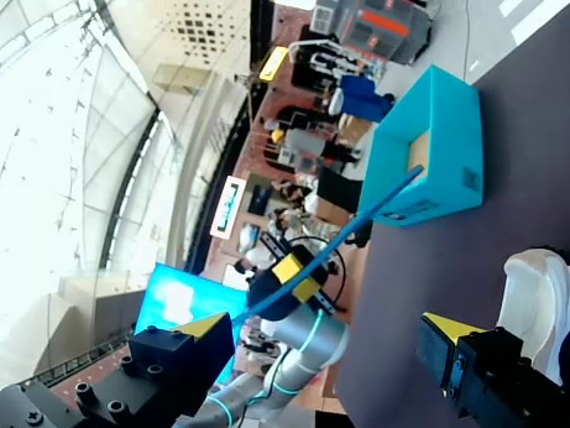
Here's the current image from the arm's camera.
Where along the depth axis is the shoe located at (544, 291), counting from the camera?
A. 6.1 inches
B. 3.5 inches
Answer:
A
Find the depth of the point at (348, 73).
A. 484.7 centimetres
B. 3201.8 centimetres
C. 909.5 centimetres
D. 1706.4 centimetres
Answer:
A
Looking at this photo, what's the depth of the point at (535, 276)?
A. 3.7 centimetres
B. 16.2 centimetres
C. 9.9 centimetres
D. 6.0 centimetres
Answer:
B
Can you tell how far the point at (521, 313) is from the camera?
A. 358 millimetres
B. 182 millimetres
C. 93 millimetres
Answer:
B
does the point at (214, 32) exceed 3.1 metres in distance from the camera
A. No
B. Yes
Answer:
B
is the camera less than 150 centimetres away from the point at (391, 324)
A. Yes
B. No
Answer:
A
